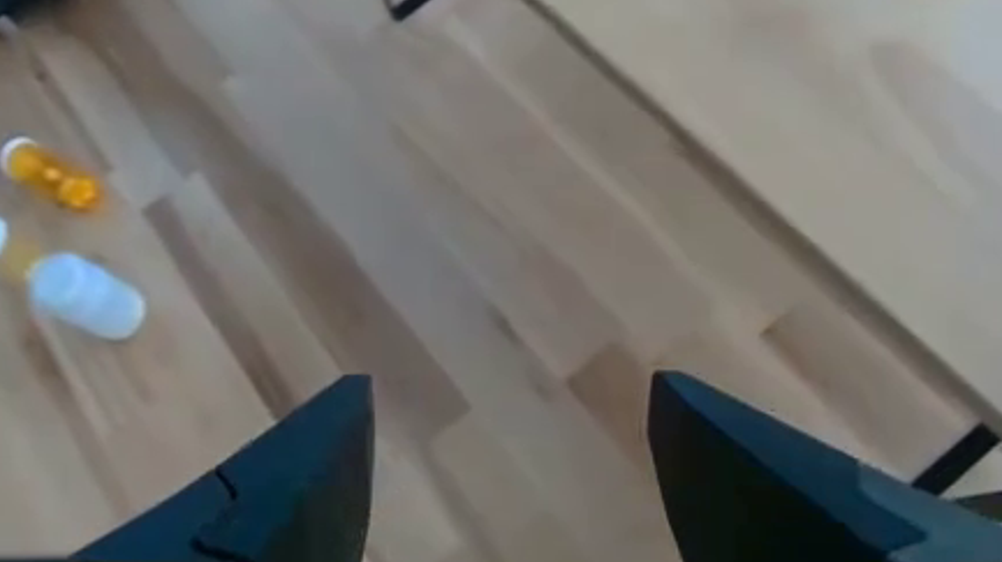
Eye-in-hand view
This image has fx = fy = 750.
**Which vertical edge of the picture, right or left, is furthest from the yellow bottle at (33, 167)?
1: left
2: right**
2

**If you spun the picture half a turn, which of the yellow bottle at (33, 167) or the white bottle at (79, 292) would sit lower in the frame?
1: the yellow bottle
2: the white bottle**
1

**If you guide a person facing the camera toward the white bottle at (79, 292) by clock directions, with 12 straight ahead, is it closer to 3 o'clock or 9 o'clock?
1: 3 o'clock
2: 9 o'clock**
1

